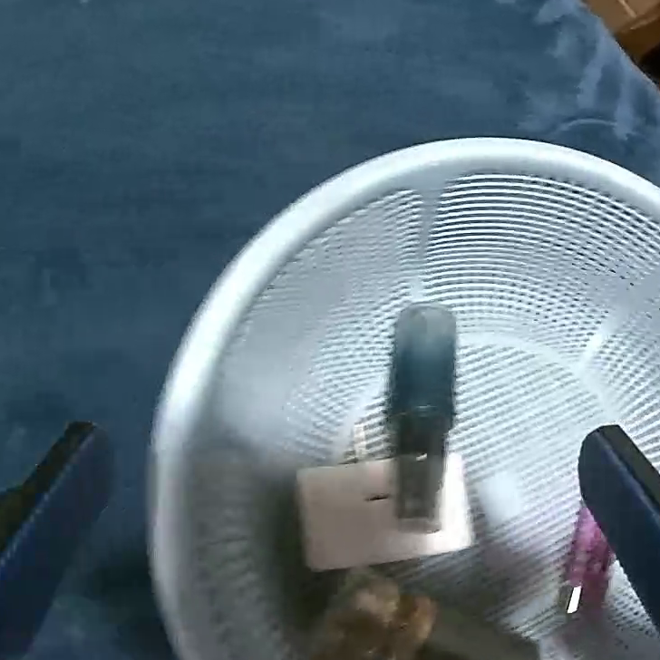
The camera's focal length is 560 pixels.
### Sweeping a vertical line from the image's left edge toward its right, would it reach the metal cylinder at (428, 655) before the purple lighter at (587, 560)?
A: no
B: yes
B

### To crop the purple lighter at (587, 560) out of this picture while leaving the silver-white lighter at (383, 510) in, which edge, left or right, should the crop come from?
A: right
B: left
A

